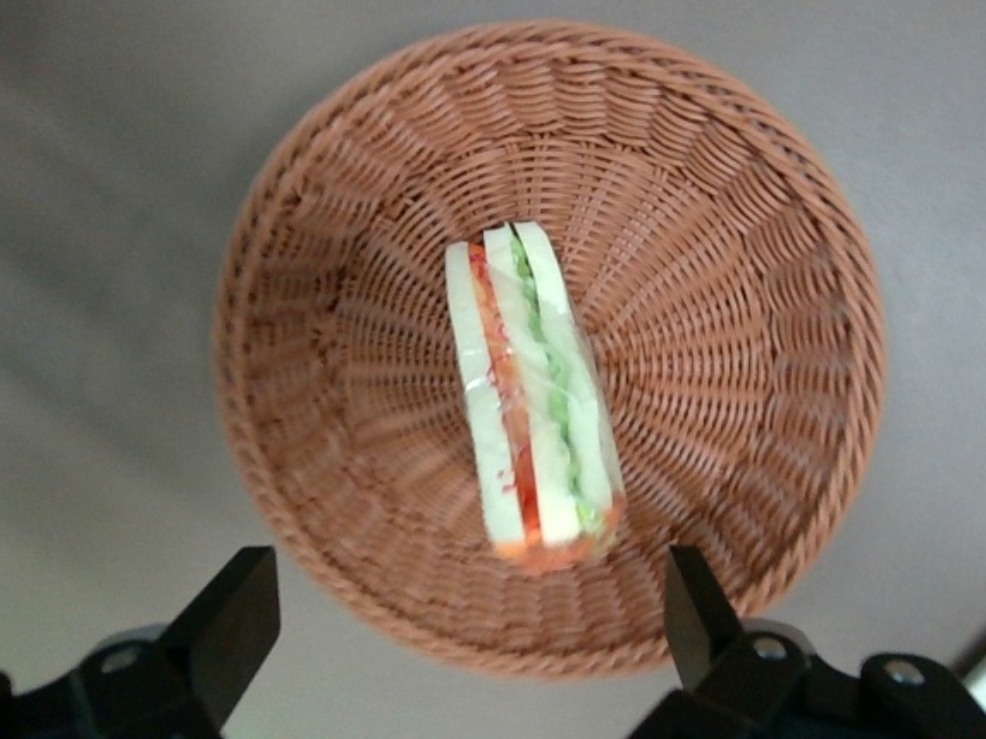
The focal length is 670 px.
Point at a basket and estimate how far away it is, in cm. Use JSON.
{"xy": [345, 309], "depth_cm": 33.0}
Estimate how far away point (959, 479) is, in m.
0.337
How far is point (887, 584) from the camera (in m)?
0.353
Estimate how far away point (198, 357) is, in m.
0.358
